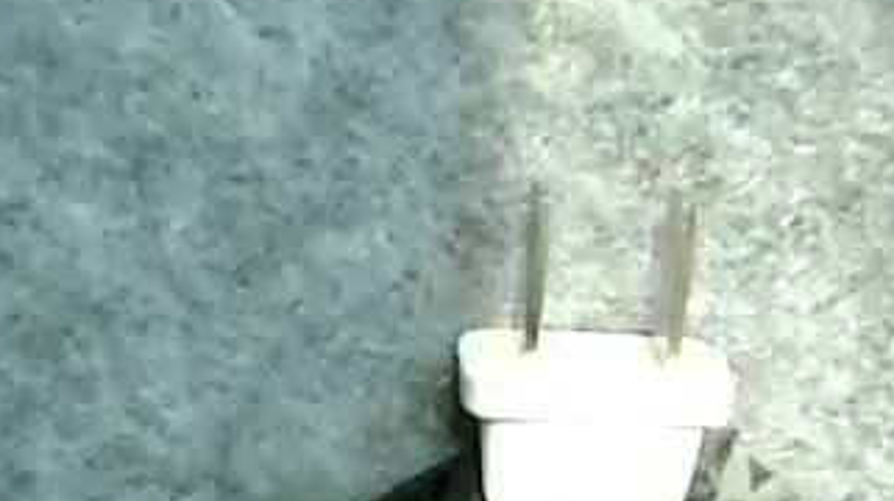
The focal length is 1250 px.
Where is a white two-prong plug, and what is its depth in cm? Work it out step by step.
Location: (594, 418)
Endpoints: (484, 473), (704, 439)
Size in the image = sqrt((704 - 484)**2 + (473 - 439)**2) = 223 px
Actual size ~ 2.0 cm
Distance from the camera = focal length * actual size / size in the image = 1250 * 2.0 / 223 = 11.2 cm
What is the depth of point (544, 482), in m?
0.114
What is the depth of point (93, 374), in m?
0.116
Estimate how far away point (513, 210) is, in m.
0.115
